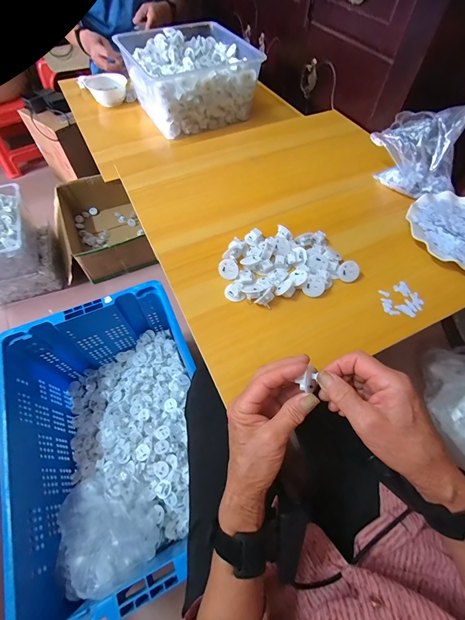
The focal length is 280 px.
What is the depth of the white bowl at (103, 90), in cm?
81.9
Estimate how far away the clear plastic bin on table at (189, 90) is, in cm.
75.9
